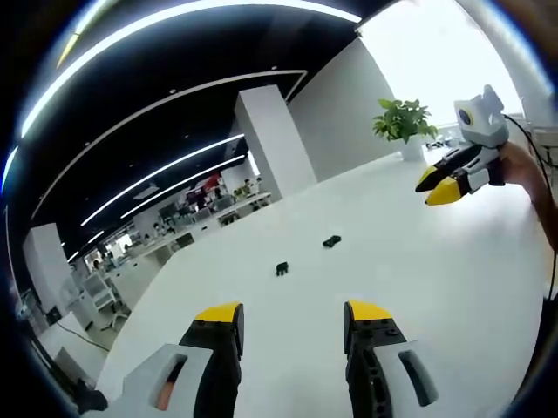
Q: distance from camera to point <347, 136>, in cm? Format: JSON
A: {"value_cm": 251.0}
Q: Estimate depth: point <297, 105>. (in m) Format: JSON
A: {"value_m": 3.004}
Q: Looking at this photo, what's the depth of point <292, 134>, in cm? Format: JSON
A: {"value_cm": 271.5}
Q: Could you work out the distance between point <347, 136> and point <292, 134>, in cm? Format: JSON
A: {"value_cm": 85.5}
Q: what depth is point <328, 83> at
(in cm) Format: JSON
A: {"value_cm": 225.6}
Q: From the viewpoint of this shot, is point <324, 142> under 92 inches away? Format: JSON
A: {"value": false}
